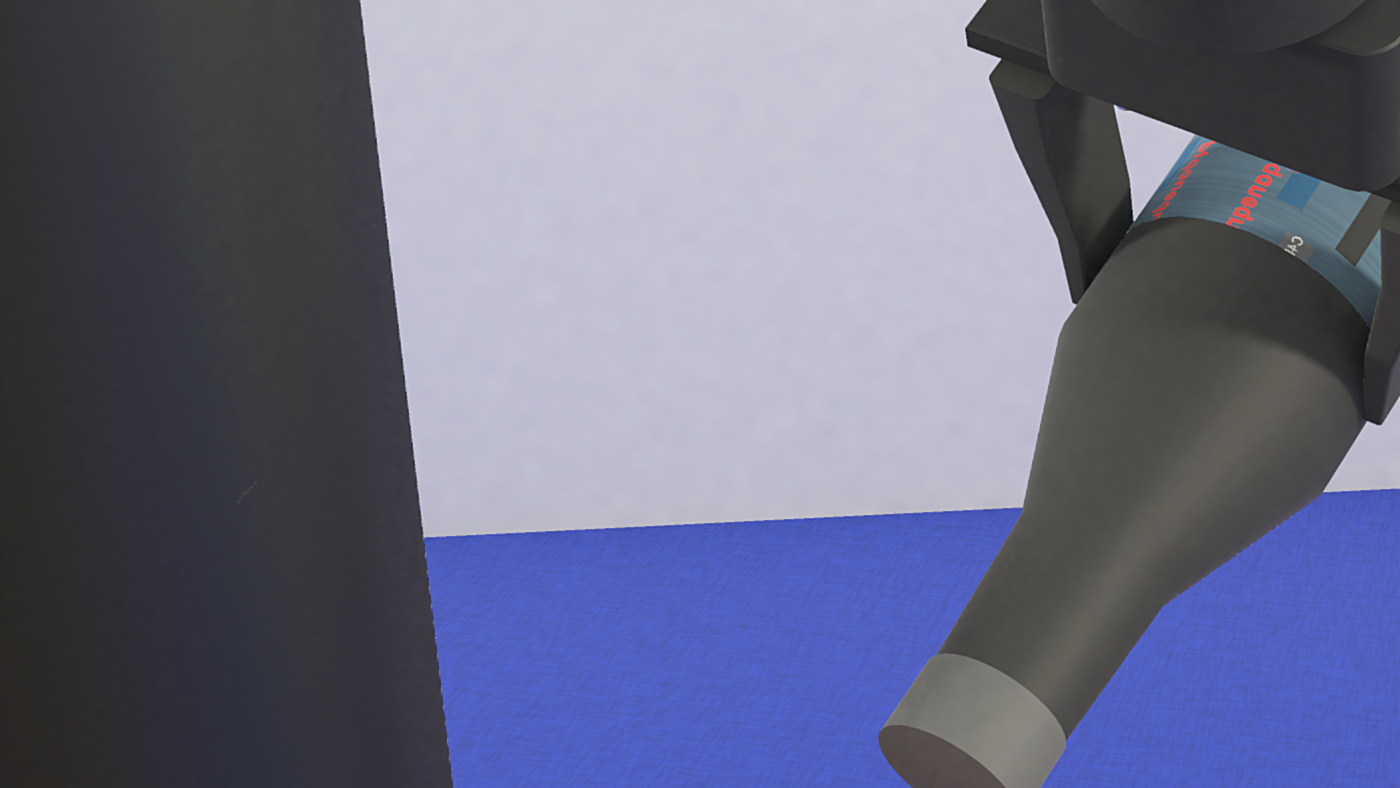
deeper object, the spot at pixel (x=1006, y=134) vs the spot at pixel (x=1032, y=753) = spot at pixel (x=1006, y=134)
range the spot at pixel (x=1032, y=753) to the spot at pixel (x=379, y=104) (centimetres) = 225.2
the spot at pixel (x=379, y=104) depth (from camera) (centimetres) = 273.9
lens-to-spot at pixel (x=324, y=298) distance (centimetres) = 18.3
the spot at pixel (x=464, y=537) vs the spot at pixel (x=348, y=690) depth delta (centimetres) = 269.9
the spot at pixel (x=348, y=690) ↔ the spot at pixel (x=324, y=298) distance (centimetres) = 2.7
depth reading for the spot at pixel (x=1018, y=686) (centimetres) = 54.0
